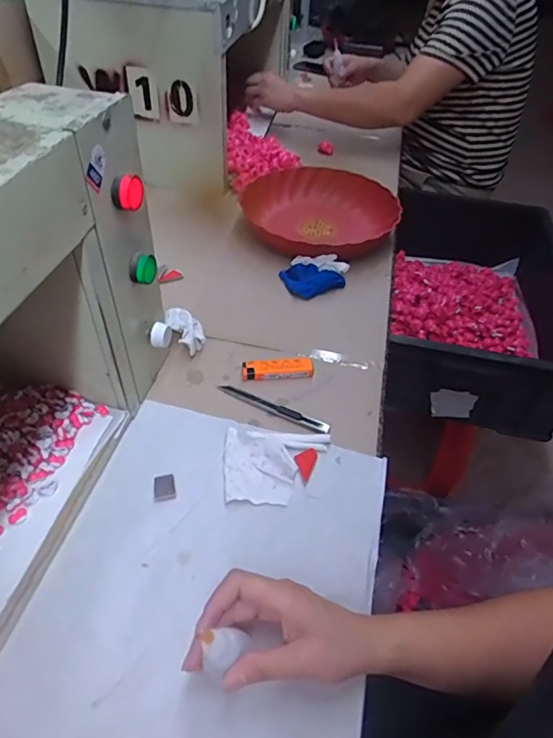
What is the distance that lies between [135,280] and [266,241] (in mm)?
322

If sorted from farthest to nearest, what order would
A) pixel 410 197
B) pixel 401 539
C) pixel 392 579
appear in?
1. pixel 401 539
2. pixel 410 197
3. pixel 392 579

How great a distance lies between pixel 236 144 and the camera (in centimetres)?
91.9

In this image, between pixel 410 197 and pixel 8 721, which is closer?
pixel 8 721

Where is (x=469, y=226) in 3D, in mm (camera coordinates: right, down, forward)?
(407, -301, 1039)

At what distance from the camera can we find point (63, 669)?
0.35 metres

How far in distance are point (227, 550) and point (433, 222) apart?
0.87m

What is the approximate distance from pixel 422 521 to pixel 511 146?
39.14 inches

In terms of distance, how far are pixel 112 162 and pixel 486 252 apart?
91.6 cm

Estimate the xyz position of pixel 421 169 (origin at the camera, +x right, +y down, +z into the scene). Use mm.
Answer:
(328, -451, 1118)

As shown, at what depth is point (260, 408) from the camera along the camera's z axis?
528 millimetres

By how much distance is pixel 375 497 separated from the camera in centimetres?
46.7

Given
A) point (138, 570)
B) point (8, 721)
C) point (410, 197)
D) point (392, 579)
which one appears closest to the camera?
point (8, 721)

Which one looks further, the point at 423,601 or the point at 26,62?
the point at 423,601

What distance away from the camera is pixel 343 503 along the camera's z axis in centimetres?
45.9

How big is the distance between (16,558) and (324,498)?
0.26m

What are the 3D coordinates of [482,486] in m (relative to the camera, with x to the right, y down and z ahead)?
(0.452, 0.256, 1.080)

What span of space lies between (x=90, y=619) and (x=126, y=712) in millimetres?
69

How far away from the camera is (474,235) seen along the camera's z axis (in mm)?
1054

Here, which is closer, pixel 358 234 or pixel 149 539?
pixel 149 539

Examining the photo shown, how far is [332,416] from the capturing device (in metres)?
0.52

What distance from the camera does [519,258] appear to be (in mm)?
1061

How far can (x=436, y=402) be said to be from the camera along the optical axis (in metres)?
0.81
